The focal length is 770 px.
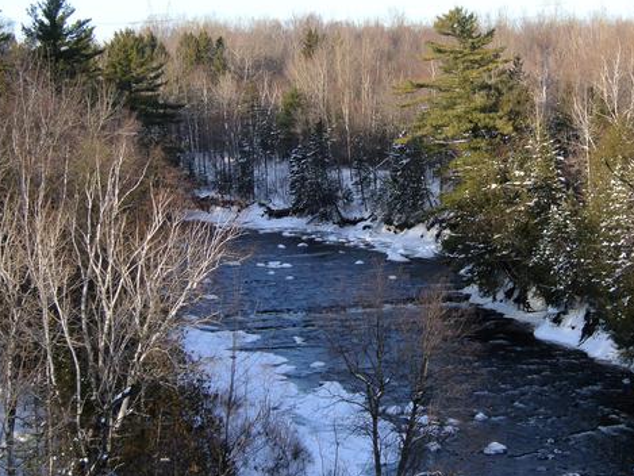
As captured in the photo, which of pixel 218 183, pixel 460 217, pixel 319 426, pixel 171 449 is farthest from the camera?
pixel 218 183

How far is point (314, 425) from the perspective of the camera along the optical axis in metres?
19.5

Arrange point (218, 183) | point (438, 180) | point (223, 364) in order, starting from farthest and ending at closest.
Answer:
point (218, 183)
point (438, 180)
point (223, 364)

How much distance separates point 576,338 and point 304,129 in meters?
38.9

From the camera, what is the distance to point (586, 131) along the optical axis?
30.2 m

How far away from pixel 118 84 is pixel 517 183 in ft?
91.5

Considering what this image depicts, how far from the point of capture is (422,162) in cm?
5098

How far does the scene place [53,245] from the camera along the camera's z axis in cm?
1320

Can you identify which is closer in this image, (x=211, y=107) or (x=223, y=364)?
(x=223, y=364)

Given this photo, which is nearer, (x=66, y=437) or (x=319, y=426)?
(x=66, y=437)

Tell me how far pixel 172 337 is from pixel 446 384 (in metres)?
7.65

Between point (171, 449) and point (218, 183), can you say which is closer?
point (171, 449)

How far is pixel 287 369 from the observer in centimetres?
2373

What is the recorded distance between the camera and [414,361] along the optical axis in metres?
20.4

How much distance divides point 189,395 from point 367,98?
50.4 meters

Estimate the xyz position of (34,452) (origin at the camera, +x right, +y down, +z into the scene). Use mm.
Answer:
(-4673, 3577, 13433)

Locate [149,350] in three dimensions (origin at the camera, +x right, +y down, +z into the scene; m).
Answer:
(-2.74, 1.86, 13.08)

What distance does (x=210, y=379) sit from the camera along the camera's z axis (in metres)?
19.5

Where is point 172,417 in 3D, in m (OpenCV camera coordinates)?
(-2.65, 3.32, 14.64)

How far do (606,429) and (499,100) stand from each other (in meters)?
21.5

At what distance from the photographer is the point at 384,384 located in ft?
61.8

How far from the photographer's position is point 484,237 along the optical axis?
106ft

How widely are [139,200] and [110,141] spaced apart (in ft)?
21.2
